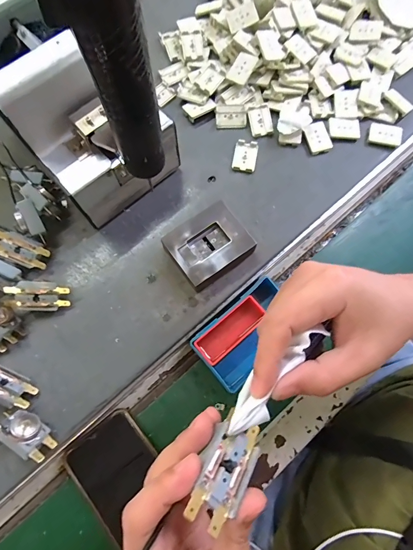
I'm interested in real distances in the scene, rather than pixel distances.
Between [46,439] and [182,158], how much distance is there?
33.4cm

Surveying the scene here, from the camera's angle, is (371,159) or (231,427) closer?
(231,427)

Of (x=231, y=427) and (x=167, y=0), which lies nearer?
(x=231, y=427)

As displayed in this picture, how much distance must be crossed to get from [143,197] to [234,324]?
18.2 cm

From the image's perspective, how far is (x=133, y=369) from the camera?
0.34 metres

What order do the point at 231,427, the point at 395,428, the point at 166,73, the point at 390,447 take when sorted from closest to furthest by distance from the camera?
the point at 231,427 → the point at 390,447 → the point at 395,428 → the point at 166,73

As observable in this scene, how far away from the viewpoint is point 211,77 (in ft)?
1.35

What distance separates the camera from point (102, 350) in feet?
1.13

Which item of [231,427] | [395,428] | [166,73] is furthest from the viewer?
[166,73]

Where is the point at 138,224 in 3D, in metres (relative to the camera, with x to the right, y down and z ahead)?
(-0.079, -0.058, 0.383)

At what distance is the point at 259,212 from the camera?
0.39 m

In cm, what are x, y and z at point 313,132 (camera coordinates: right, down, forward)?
(13.1, -17.4, 40.5)

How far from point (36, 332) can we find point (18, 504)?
17.1cm

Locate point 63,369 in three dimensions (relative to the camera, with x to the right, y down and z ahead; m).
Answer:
(-0.146, 0.096, 0.337)

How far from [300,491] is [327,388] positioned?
1.005 ft

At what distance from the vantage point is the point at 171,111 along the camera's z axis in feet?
1.38

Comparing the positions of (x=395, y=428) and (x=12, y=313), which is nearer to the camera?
(x=12, y=313)

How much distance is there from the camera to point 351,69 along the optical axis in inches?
16.60

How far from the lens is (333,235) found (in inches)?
16.86

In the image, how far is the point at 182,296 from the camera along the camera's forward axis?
1.180 ft

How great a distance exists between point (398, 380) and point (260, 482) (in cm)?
24.0

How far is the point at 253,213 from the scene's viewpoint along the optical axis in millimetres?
387

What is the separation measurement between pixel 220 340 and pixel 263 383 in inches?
6.70
